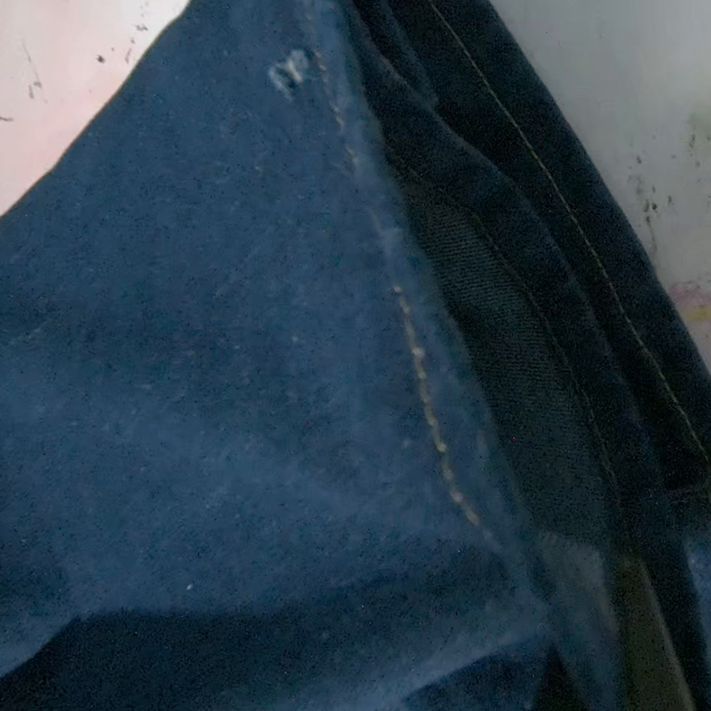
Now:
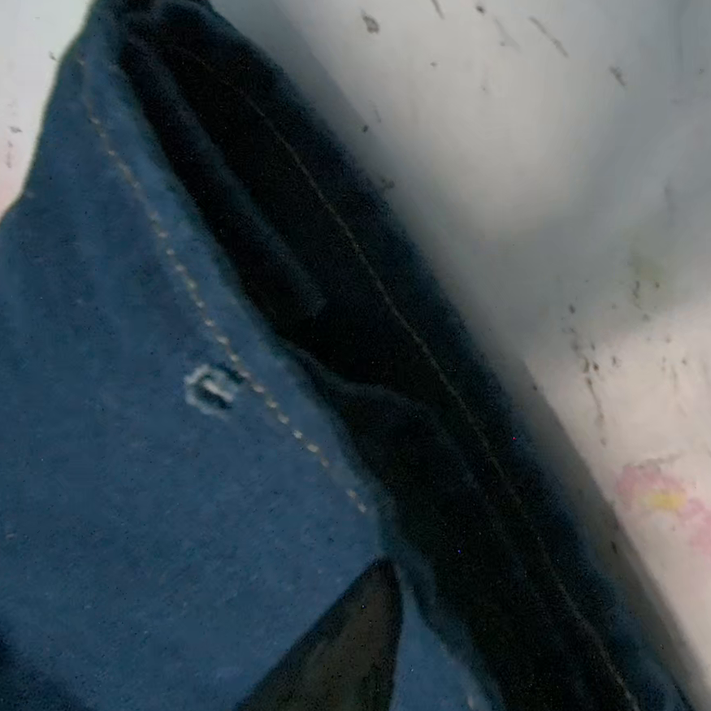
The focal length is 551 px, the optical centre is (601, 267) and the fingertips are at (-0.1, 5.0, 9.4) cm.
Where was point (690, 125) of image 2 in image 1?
out of view
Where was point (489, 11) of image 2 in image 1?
out of view
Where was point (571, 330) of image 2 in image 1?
[637, 177]
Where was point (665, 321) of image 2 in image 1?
out of view
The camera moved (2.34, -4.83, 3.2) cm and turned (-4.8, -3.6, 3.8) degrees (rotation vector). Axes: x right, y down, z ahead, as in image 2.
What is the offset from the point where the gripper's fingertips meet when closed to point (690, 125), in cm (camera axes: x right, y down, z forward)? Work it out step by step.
Match in image 1: out of view, so can't triangulate
Estimated depth ≈ 9.7 cm
Right of the camera ≈ 1.6 cm
Down from the camera ≈ -2.3 cm
Offset = (right, down, depth) - fingertips = (1.6, -2.3, 9.7) - (-0.1, 5.0, 9.4) = (1.7, -7.3, 0.3) cm
Is that point where the fingertips would close? no
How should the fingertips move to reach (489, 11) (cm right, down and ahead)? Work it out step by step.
Match in image 1: out of view, so can't triangulate
Estimated depth ≈ 10.6 cm
Right of the camera ≈ -2.2 cm
Down from the camera ≈ -4.6 cm
Offset = (right, down, depth) - fingertips = (-2.2, -4.6, 10.6) - (-0.1, 5.0, 9.4) = (-2.1, -9.6, 1.2) cm
Is that point where the fingertips would close? no
